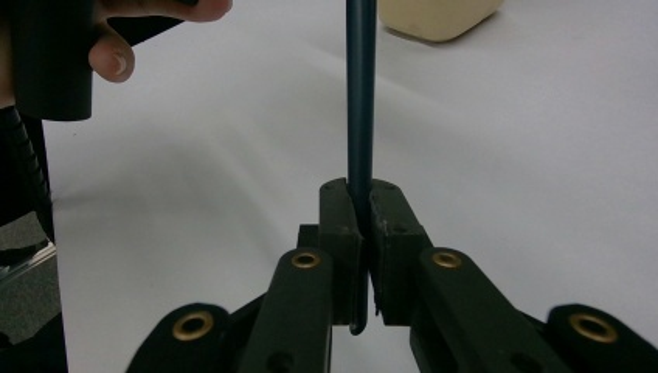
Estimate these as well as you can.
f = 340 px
which of the cream cup at 439,17 and the dark blue handle at 360,109 does the camera see from farther away Answer: The cream cup
For the spot at 606,101 and the spot at 578,48, whose distance to the camera is larger? Answer: The spot at 578,48
From this vantage point, how far off is the spot at 623,347? Answer: 5.1 cm
